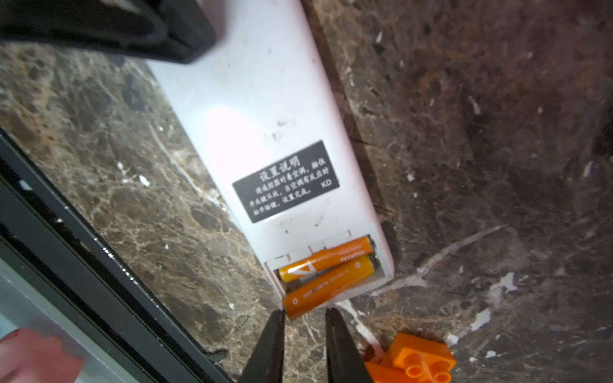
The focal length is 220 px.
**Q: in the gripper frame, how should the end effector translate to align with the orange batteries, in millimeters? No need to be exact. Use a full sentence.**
The alignment correction needed for the orange batteries in the end effector's frame is 11 millimeters to the right and 26 millimeters up.

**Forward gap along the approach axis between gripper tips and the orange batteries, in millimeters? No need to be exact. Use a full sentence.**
Along the tool axis, the orange batteries sit beyond the tool tip by 8 millimeters.

